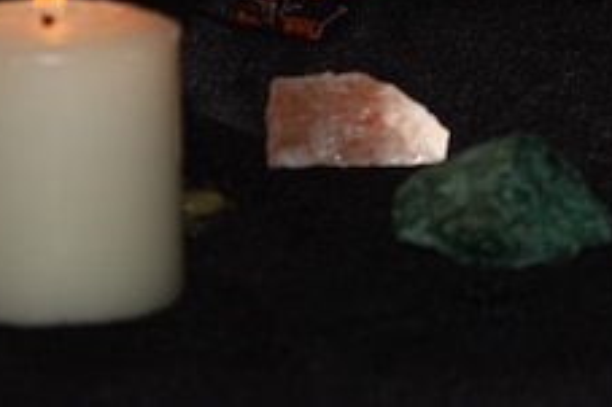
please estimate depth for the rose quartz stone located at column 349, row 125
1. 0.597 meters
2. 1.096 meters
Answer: 2
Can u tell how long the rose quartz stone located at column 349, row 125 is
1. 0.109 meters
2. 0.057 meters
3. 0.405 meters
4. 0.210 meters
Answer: 2
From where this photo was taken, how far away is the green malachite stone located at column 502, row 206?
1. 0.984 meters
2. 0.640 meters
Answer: 1
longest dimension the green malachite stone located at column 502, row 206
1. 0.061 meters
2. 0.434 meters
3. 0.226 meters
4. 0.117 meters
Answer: 1
